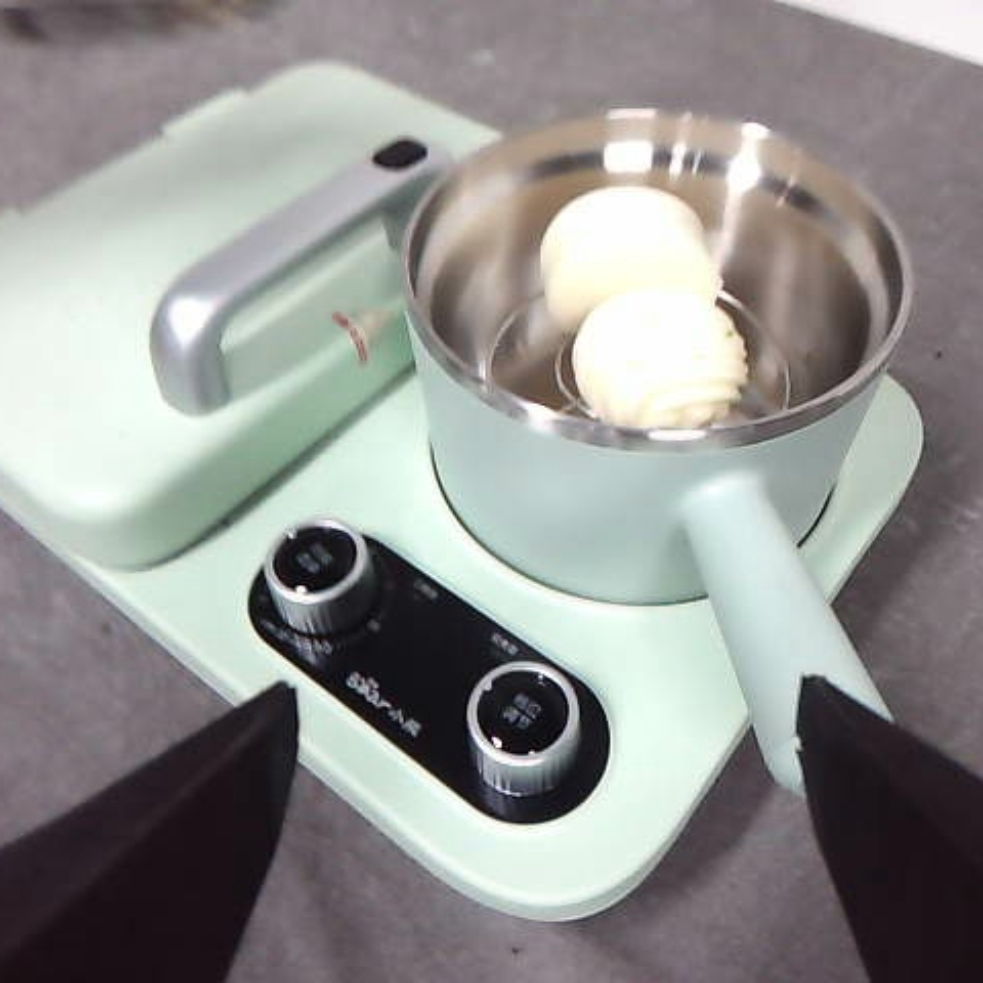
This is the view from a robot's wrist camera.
Query: What distance lies between the flat mint-green griddle cover at (80, 369) and the tips of the gripper (m)?
Result: 0.270 metres
Query: What distance lies between the small steamer at (642, 482) and the tips of the gripper (m)?
Result: 0.138 metres
Query: What distance lies between the steel handle at (273, 277) and the tips of the gripper (m)?
Result: 0.229 metres
